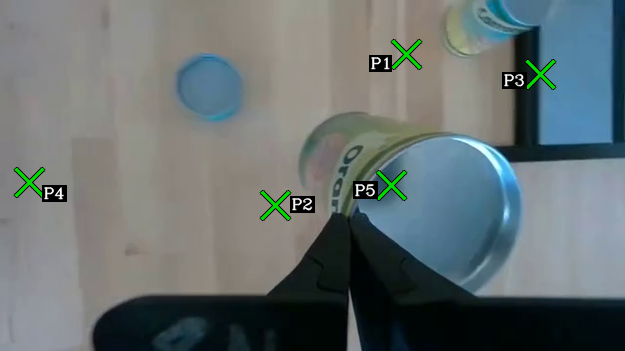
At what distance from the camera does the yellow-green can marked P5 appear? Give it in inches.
Estimated at 5.3 inches.

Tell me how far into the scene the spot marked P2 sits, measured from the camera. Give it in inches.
14.5 inches, roughly.

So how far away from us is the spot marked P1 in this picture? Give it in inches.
Roughly 15.0 inches.

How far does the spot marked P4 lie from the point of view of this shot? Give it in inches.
The depth is 12.8 inches.

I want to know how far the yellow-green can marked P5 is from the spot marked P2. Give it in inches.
My estimate is 9.7 inches.

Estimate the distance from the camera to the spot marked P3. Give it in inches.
Approximately 15.4 inches.

